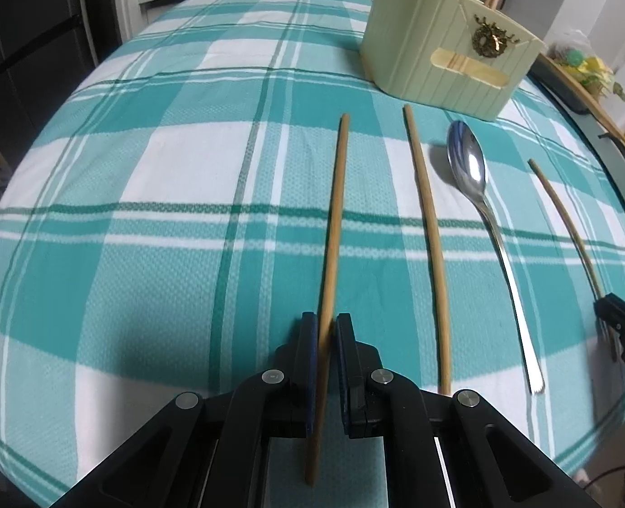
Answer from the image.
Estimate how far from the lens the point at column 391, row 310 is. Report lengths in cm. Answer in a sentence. Along the camera's viewing axis, the point at column 391, row 310 is 13.5 centimetres out.
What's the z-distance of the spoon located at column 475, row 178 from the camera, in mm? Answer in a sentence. Relative to the camera, the spoon located at column 475, row 178 sits at a depth of 169 millimetres.
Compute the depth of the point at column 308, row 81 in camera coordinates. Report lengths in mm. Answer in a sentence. From the lens, the point at column 308, row 81 is about 224 millimetres away.
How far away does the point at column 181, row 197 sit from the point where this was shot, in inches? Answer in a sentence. The point at column 181, row 197 sits 5.9 inches from the camera.
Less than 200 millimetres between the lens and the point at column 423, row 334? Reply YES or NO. YES
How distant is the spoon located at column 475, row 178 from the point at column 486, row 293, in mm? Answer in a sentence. Measured in 3D, the distance from the point at column 486, row 293 to the spoon located at column 475, row 178 is 82 millimetres.
